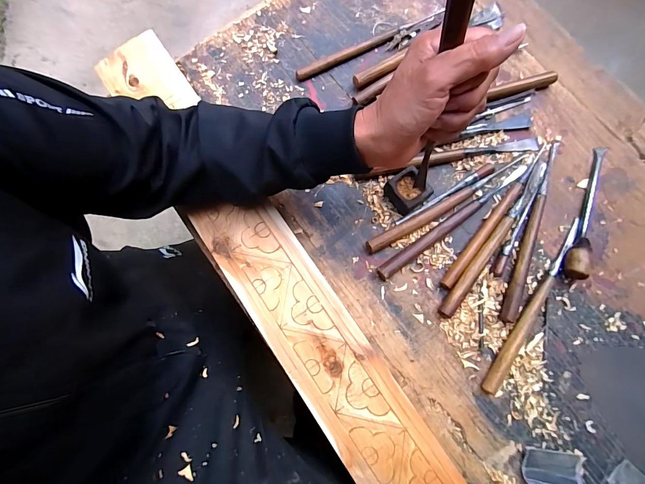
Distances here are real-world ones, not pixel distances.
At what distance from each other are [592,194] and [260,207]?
43.6 centimetres

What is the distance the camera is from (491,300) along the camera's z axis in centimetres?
40.8

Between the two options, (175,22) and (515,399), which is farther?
(175,22)

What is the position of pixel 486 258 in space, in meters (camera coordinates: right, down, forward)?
(0.206, 0.021, 0.410)

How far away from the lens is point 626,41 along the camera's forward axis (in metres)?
1.102

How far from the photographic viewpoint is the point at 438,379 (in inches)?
15.43

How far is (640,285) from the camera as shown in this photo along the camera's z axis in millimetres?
409

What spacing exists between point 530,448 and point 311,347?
0.274m

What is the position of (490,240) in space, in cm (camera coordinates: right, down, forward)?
(21.1, -0.2, 41.0)

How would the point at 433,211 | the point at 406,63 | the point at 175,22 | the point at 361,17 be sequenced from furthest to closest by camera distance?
the point at 175,22, the point at 361,17, the point at 433,211, the point at 406,63

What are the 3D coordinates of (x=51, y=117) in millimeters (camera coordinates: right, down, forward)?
(-197, -91, 239)

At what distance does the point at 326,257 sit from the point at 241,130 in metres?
0.188

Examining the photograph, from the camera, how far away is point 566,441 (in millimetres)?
375

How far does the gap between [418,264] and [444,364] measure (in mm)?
123

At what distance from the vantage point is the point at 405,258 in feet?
1.337

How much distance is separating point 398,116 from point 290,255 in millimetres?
206

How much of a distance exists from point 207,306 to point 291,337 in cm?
21.3

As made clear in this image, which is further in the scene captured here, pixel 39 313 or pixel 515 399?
pixel 515 399

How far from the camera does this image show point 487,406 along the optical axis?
38.4cm

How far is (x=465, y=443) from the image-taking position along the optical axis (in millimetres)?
379

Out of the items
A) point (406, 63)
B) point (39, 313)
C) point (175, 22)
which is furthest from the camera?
point (175, 22)

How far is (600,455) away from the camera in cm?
37.1

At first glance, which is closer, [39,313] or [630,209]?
[39,313]
